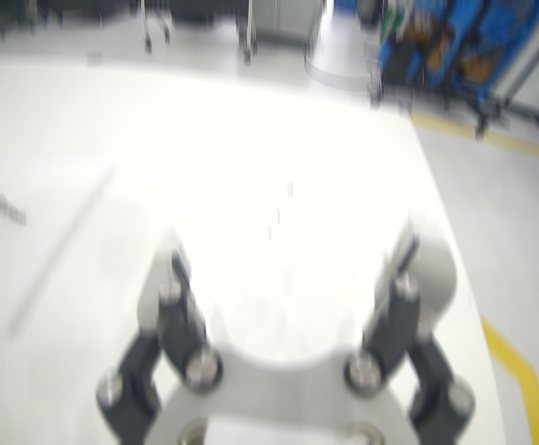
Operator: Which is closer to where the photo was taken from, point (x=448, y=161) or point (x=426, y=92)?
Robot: point (x=448, y=161)
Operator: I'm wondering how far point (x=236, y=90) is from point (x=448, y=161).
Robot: 66.3 inches
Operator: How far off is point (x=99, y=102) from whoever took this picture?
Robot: 14.6 inches
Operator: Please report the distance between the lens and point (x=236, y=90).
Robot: 16.5 inches
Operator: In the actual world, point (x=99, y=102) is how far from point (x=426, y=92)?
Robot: 97.1 inches
